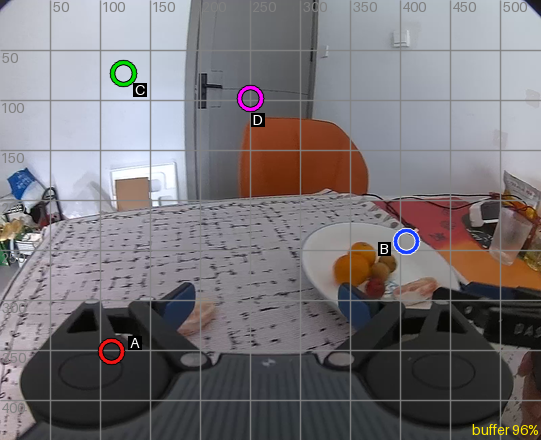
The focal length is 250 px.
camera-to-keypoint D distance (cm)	148.4
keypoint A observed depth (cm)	5.4
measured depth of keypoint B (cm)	32.9
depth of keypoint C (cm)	114.3
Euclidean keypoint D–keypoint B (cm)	146.8
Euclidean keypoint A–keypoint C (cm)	169.0
